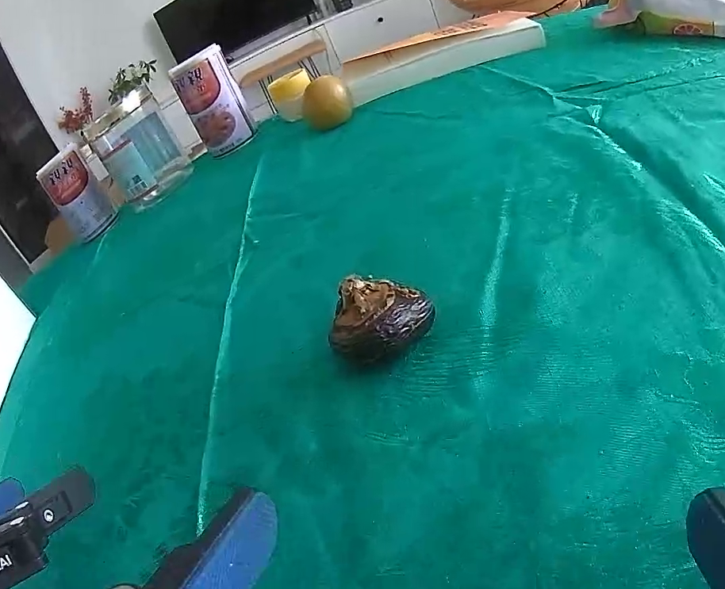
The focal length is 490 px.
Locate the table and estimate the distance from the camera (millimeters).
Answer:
(631,250), 179 millimeters

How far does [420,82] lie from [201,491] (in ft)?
1.345

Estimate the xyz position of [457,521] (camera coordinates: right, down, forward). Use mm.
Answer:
(26, 67, 131)

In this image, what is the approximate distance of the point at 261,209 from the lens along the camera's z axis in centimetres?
36.0

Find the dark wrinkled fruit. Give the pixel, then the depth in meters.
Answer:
(381, 319), 0.176 meters

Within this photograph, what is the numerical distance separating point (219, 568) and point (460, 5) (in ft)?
6.808

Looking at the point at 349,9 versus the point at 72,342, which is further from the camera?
the point at 349,9

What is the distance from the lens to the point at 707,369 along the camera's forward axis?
0.127 m

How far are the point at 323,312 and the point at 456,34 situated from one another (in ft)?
1.175

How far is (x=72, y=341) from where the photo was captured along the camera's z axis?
0.368 m

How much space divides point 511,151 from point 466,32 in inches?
9.19

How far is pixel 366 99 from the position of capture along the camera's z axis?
461mm

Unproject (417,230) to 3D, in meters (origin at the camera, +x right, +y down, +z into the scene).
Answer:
(0.028, -0.033, 0.252)

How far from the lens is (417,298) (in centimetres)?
18.4

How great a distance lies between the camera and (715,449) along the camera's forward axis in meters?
0.108

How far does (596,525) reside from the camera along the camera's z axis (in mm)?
111

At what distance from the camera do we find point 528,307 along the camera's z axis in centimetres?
18.1

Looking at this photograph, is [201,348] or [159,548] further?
[201,348]

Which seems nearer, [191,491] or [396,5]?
[191,491]
